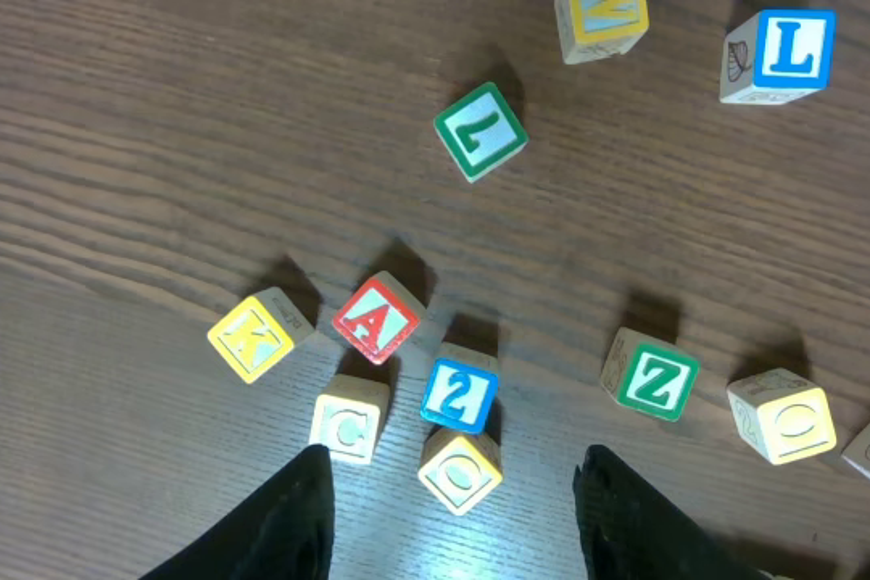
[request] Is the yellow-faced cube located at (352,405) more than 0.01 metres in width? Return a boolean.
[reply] True
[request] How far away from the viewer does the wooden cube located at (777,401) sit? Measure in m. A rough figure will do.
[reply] 0.23 metres.
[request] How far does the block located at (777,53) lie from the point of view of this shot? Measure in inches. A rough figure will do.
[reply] 8 inches.
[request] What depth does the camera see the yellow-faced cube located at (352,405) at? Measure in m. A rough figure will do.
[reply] 0.24 metres.
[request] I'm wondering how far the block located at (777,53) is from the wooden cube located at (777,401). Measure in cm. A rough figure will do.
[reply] 15 centimetres.
